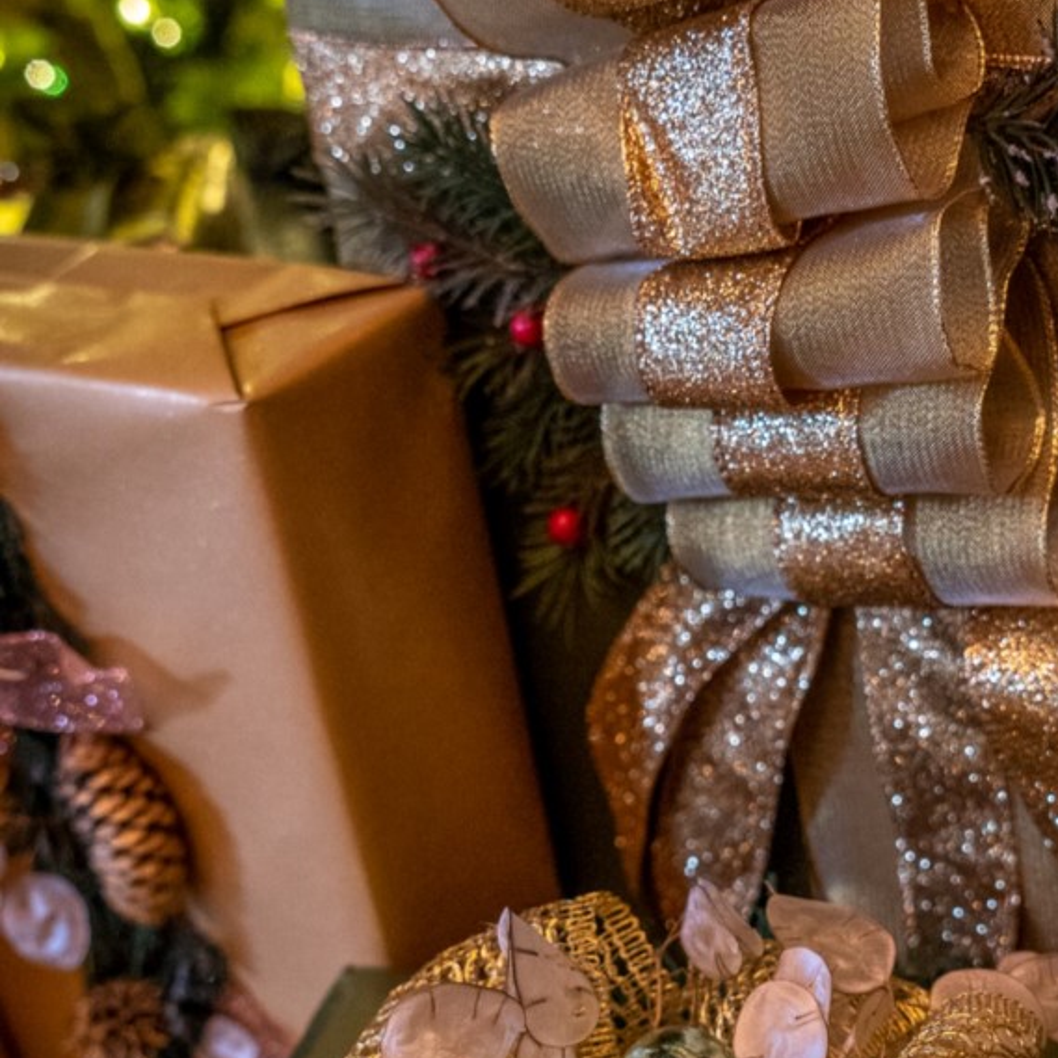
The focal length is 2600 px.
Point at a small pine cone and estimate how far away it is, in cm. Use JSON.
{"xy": [123, 826], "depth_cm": 80.5}
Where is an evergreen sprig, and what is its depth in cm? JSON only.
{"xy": [491, 363], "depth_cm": 78.0}
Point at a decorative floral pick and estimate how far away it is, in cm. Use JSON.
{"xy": [763, 1047], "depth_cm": 64.1}
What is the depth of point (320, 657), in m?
0.76
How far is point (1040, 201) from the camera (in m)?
0.66
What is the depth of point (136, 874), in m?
0.81
